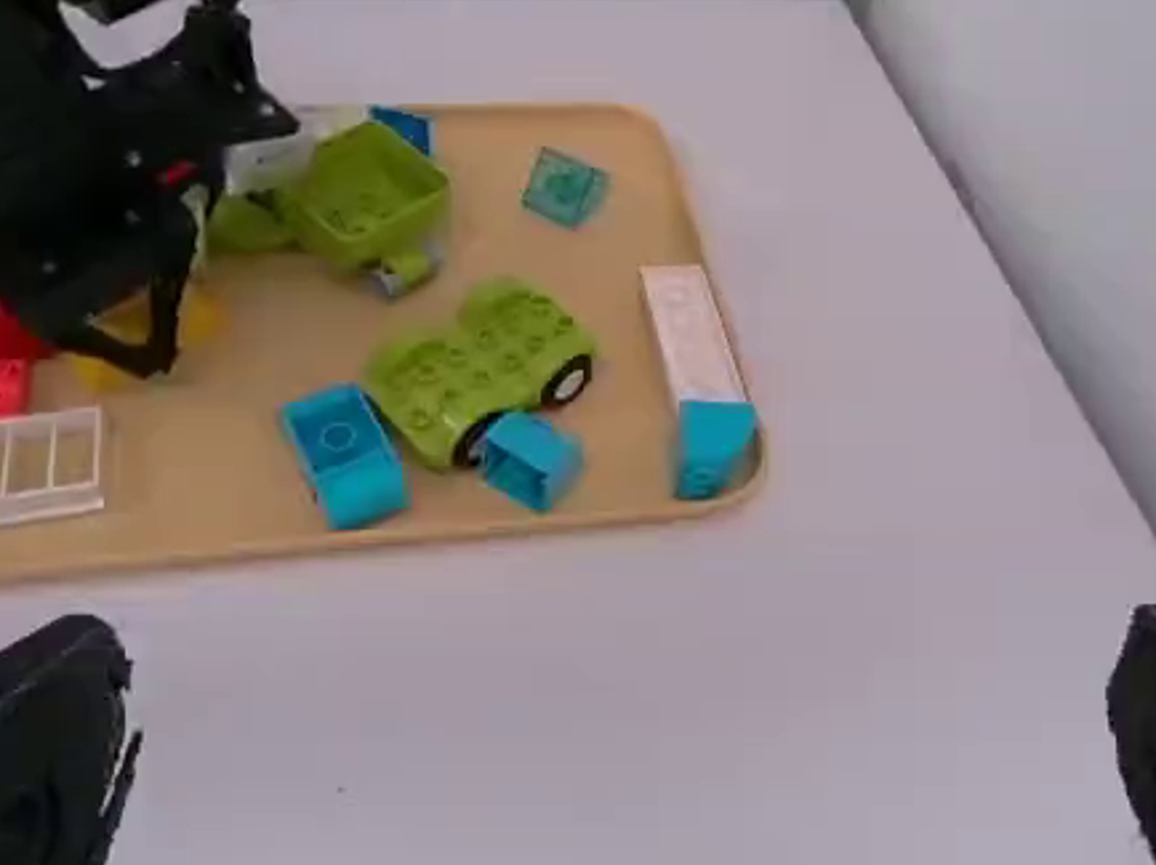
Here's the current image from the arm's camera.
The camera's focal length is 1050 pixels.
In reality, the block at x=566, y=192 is 3.8 centimeters wide.
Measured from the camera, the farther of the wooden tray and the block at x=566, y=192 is the block.
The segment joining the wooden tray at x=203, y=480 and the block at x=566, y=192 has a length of 22.5 centimeters.
